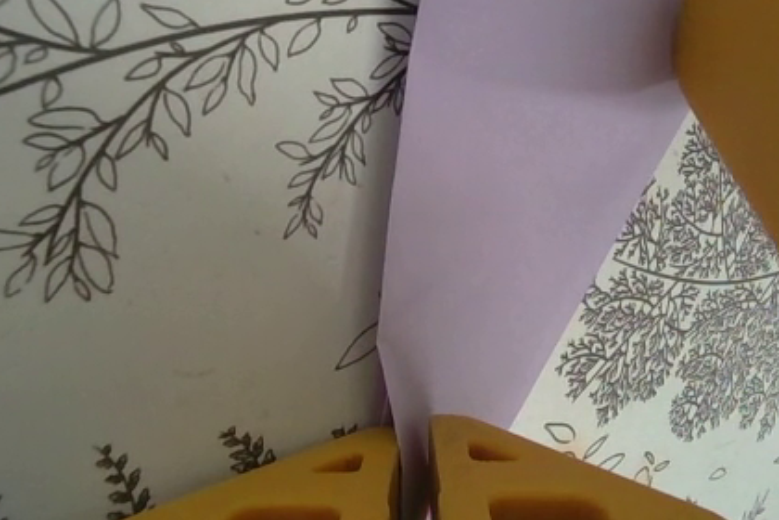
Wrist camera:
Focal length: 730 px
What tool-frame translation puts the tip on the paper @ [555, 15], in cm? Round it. The displacement from the fingertips to the paper @ [555, 15] in the end-effector frame is 2cm to the right, 5cm up and 2cm forward.
